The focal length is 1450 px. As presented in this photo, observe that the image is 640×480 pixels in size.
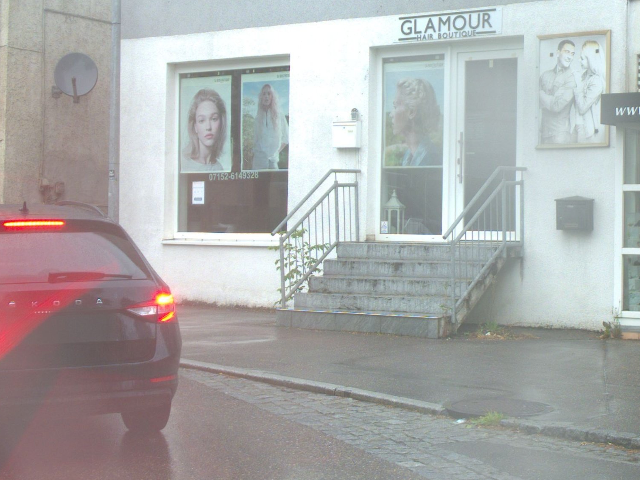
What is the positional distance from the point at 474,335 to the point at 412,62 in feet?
14.2

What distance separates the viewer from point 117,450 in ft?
27.0

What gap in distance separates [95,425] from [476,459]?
2328 millimetres

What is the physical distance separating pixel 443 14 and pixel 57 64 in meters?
7.76

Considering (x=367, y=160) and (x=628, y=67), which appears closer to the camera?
(x=628, y=67)

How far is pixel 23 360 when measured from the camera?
8.15 meters

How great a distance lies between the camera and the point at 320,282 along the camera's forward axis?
17577mm

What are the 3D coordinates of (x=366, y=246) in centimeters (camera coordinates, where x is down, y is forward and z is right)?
(7, 1706, 55)

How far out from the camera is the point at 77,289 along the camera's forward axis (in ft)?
27.0

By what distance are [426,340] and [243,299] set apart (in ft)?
14.5

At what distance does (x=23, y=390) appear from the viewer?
8.11 meters

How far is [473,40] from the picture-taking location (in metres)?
16.9

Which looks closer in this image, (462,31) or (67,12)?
(462,31)

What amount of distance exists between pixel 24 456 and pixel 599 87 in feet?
31.2

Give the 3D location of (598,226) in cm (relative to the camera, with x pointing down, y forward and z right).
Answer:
(-15, 1571, 302)

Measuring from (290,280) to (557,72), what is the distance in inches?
177

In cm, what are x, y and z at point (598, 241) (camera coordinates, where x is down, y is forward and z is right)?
(1, 1586, 306)

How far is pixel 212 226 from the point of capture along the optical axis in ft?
70.0

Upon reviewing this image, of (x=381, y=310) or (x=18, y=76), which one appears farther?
(x=18, y=76)

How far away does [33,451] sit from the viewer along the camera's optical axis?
26.6 feet

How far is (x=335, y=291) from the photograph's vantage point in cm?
1665

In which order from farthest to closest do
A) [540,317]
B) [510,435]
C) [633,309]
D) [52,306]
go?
[540,317] → [633,309] → [510,435] → [52,306]

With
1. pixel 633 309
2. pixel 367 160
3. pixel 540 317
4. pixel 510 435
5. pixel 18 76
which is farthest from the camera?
pixel 18 76
